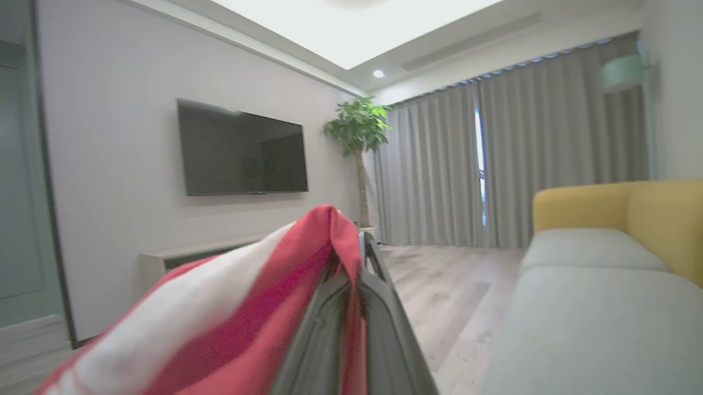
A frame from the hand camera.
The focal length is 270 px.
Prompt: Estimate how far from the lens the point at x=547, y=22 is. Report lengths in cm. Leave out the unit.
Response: 255

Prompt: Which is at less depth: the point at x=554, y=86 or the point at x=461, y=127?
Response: point at x=554, y=86

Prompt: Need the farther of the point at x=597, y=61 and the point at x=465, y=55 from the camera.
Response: point at x=465, y=55

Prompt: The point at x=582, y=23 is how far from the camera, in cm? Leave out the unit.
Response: 245

